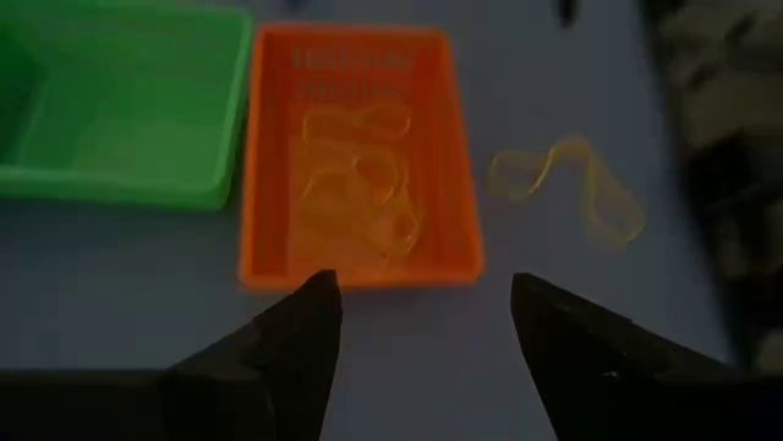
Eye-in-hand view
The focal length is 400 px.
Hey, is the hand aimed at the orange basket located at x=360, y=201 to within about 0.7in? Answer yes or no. No.
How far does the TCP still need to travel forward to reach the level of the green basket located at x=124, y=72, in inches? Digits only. 6.9
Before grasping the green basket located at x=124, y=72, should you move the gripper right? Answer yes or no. No.
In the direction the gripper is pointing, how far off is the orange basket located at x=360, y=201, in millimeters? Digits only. 148
